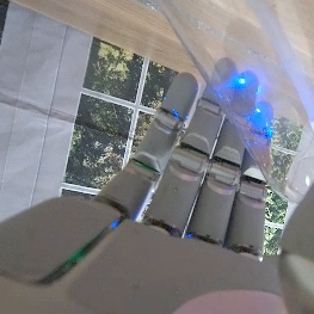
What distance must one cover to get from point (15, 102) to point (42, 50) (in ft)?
0.361

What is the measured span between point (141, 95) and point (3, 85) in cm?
25.8

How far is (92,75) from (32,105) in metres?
0.129

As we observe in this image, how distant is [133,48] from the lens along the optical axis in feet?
2.045

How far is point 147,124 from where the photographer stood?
66.9 cm

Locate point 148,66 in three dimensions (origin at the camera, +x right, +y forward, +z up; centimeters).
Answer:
(-1.1, 66.5, 19.2)

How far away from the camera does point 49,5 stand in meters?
0.575

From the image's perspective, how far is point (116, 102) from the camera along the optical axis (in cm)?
66.6

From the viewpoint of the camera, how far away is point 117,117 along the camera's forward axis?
2.189 feet

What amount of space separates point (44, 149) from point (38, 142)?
0.017 m

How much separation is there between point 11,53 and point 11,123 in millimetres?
128

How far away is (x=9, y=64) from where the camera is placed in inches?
25.99

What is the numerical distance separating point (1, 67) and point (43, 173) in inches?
8.06

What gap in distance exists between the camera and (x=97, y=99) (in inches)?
26.18

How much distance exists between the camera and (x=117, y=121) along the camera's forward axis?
2.190 ft

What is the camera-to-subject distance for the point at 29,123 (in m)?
0.663

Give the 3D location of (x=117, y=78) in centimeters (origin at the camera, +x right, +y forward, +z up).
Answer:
(-7.7, 66.4, 16.1)

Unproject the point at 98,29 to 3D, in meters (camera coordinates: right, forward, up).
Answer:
(-0.102, 0.599, 0.228)
